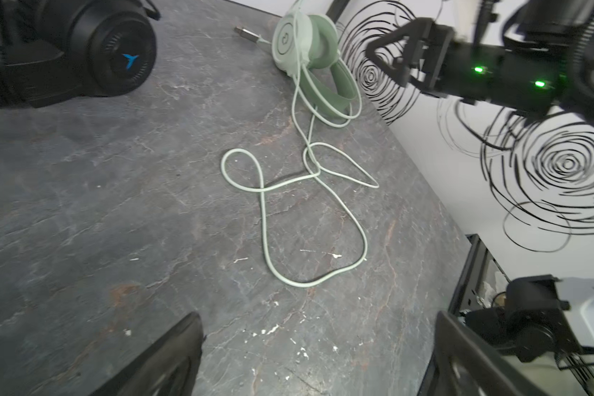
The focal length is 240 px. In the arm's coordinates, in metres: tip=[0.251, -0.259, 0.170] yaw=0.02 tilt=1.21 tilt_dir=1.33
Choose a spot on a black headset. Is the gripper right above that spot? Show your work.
Black headset: pixel (69, 39)
Going straight down, the gripper lands at: (209, 358)
Gap right in the image ≈ -0.176 m
Gap up in the image ≈ 0.190 m
Image right, in the arm's axes = (cos(yaw), sin(yaw)) = (cos(0.02), sin(0.02)) = (1.000, 0.020)
Image up, in the arm's axes = (-sin(yaw), cos(yaw)) = (-0.020, 1.000)
Move = gap right × image right + gap up × image up = -0.176 × (1.000, 0.020) + 0.190 × (-0.020, 1.000) = (-0.180, 0.186) m
Target = tip + move = (0.251, -0.259) + (-0.180, 0.186) = (0.071, -0.073) m
Length of the move = √((-0.180)² + 0.186²) = 0.259 m
Lined up (within 0.02 m)? 0.259 ≥ 0.02, so no
